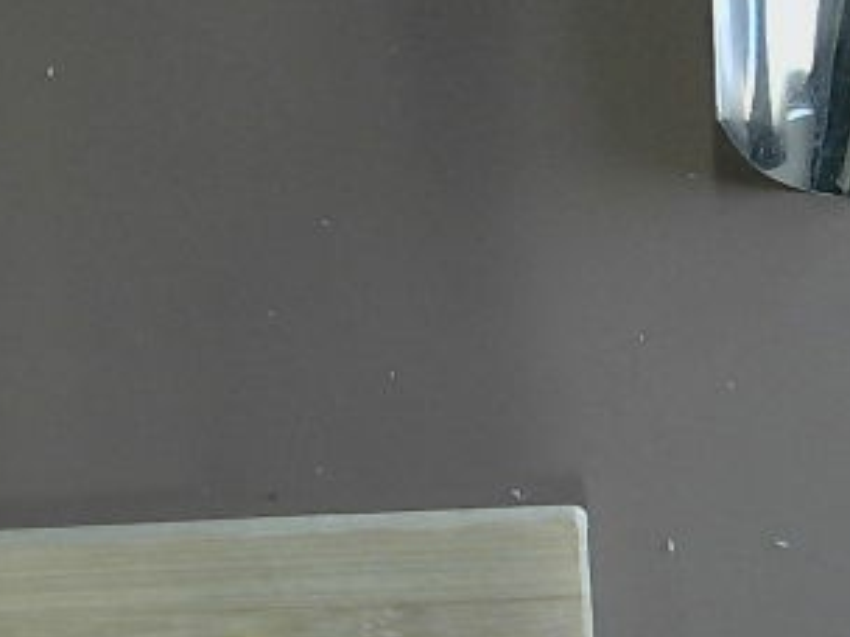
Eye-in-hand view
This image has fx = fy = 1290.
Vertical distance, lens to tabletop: 13.4 inches
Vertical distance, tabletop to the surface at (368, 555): 0.6 inches
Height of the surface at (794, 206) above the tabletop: 0.0 inches
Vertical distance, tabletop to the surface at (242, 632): 0.6 inches
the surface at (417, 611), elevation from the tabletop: 0.6 inches
